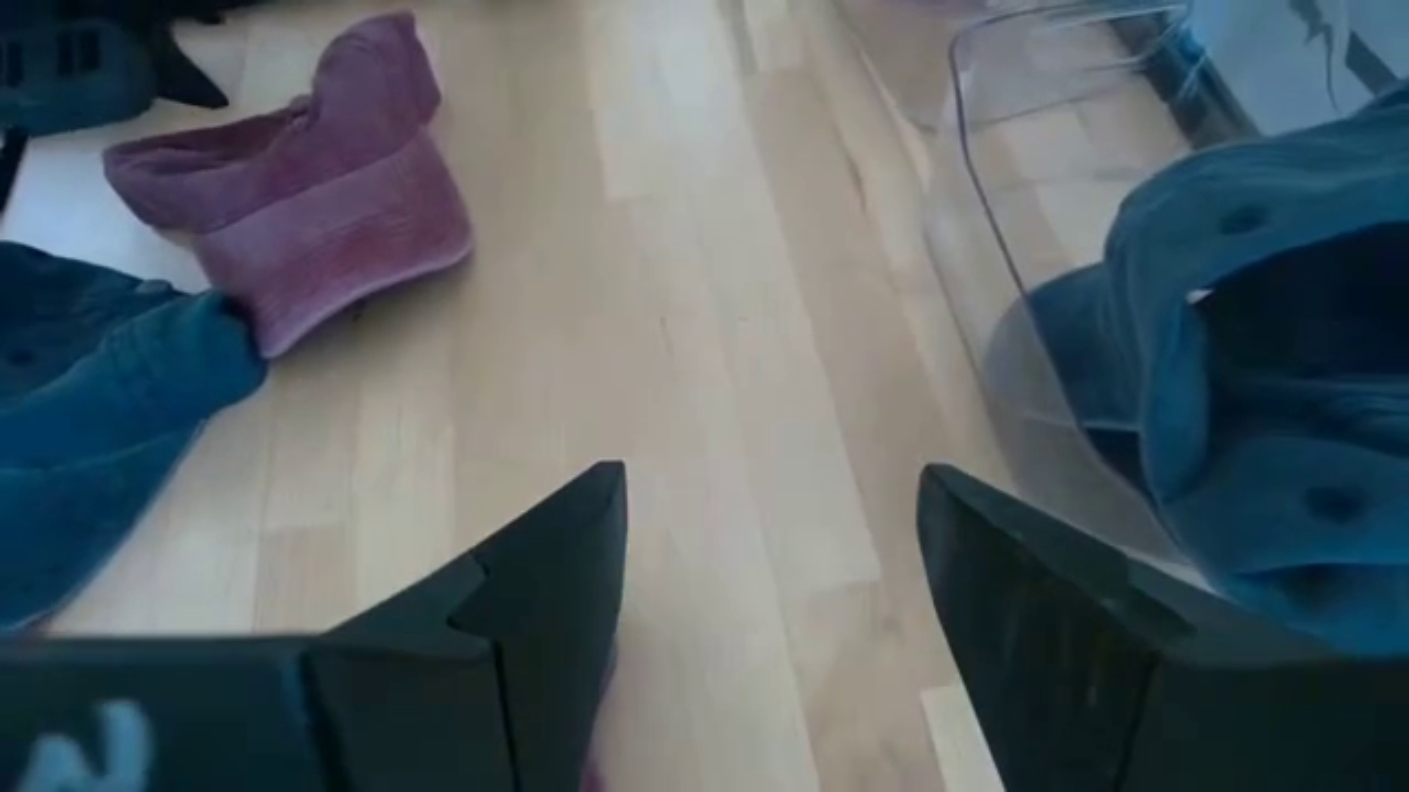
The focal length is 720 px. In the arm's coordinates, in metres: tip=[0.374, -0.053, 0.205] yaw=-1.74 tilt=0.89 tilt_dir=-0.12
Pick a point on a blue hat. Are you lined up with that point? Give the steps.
Blue hat: at (1255, 331)
Going straight down, the gripper lands at: (764, 702)
Gap right in the image ≈ 0.154 m
Gap up in the image ≈ 0.088 m
Image right, in the arm's axes = (cos(yaw), sin(yaw)) = (cos(-1.74), sin(-1.74)) = (-0.168, -0.986)
Image up, in the arm's axes = (-sin(yaw), cos(yaw)) = (0.986, -0.168)
Move = gap right · image right + gap up · image up = 0.154 · (-0.168, -0.986) + 0.088 · (0.986, -0.168) = (0.061, -0.167) m
New position = tip + move = (0.374, -0.053) + (0.061, -0.167) = (0.435, -0.220) m
Distance to move = √(0.061² + (-0.167)²) = 0.178 m
Lined up (within 0.02 m)? 0.178 ≥ 0.02, so no
